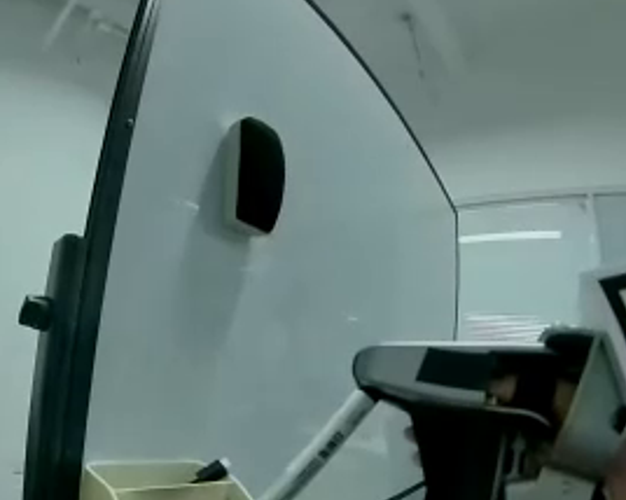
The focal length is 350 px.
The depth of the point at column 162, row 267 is 281 millimeters.
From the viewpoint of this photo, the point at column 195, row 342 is 296 millimeters away.
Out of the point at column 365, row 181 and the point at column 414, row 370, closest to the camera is the point at column 414, row 370.
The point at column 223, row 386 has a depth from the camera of 315 millimeters.
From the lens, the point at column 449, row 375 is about 178 millimeters away.
